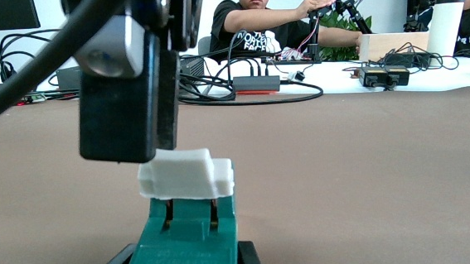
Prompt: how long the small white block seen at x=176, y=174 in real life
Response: 45 millimetres

